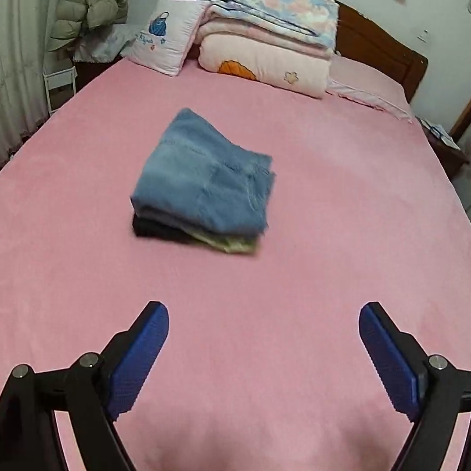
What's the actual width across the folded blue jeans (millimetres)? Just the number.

291

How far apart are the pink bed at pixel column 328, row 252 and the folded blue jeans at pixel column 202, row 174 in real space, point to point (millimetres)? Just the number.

347

